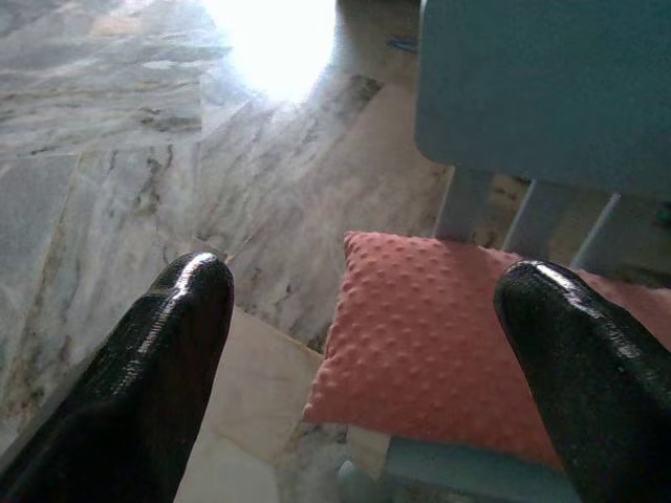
viewer distance to pixel column 169, row 178: 107.2 centimetres
pixel column 348, row 220 camera distance: 99.8 centimetres
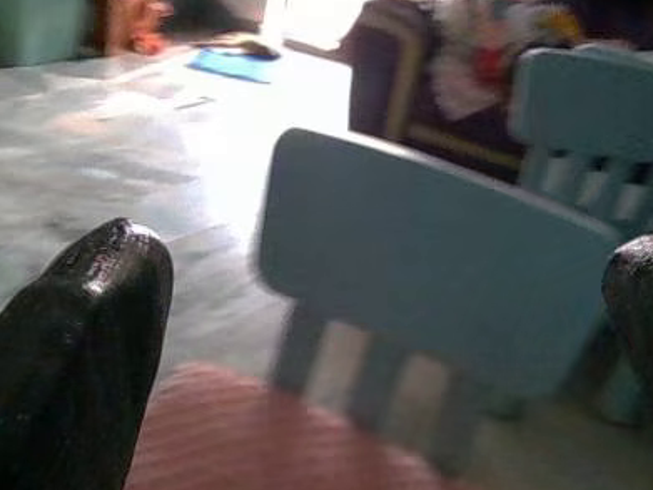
viewer distance to pixel column 259, row 260: 70.3 centimetres
pixel column 54, row 296 camera distance: 7.7 centimetres
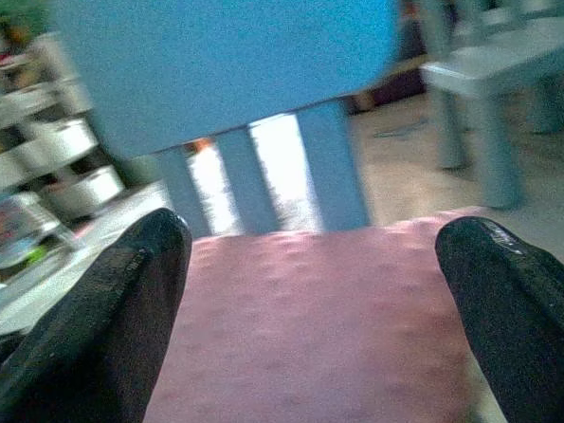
viewer distance to pixel column 534, row 106: 101.8 centimetres
pixel column 462, row 35 camera distance: 99.6 centimetres
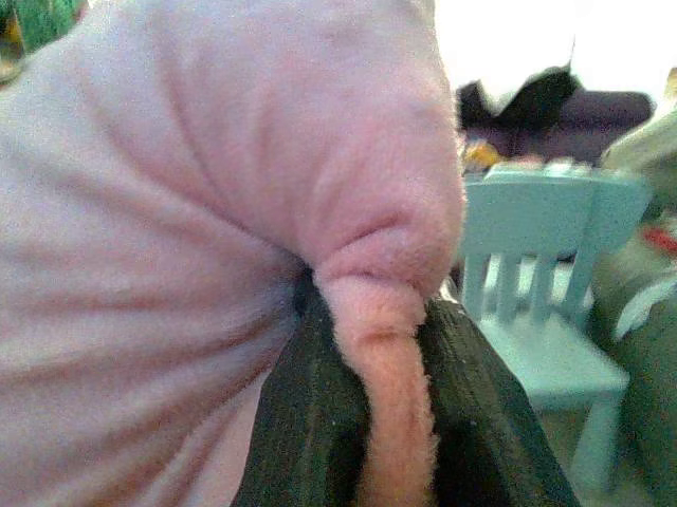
viewer distance to pixel column 61, row 397: 8.8 centimetres
pixel column 209, row 251 camera distance: 9.6 centimetres
